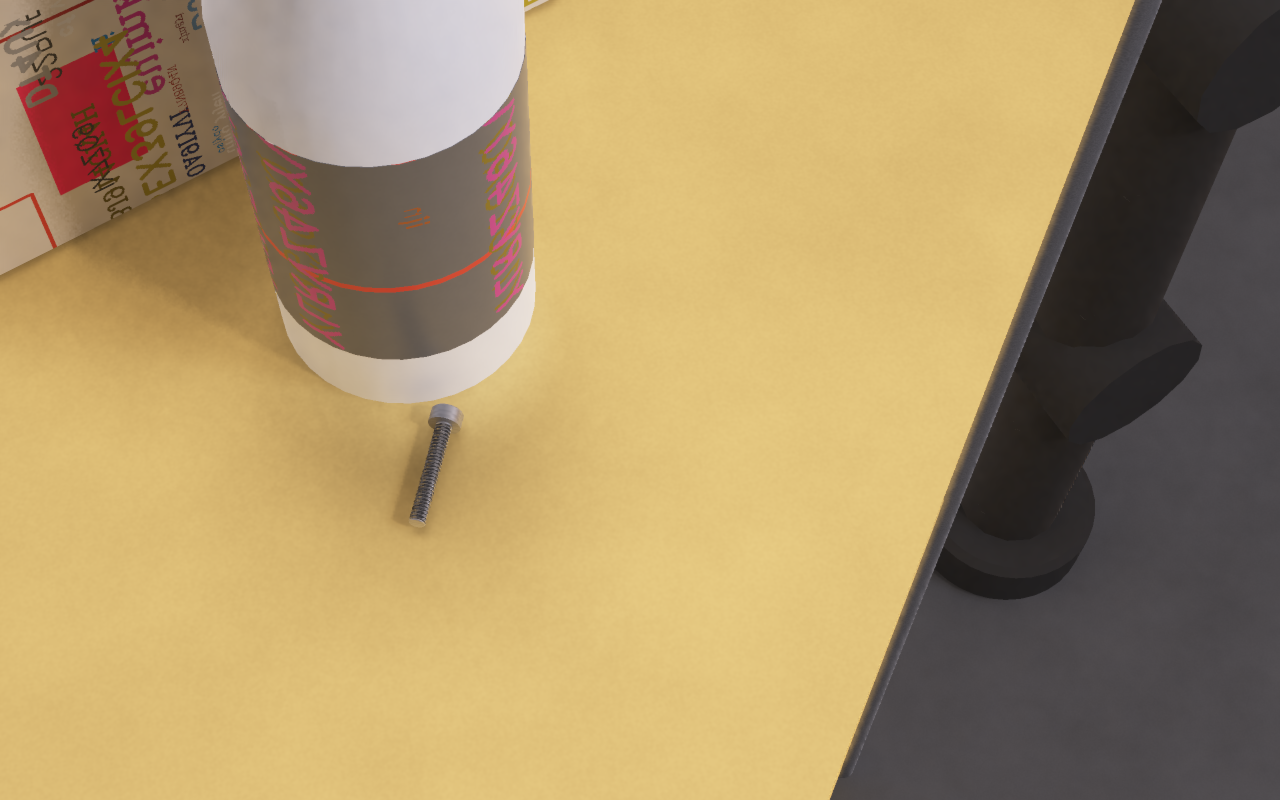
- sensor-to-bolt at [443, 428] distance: 31.5 centimetres
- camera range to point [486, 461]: 31.6 centimetres
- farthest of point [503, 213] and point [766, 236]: Point [766, 236]
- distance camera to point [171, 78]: 31.9 centimetres
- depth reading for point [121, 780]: 28.7 centimetres
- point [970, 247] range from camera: 34.1 centimetres
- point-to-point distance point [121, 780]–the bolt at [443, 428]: 7.7 centimetres
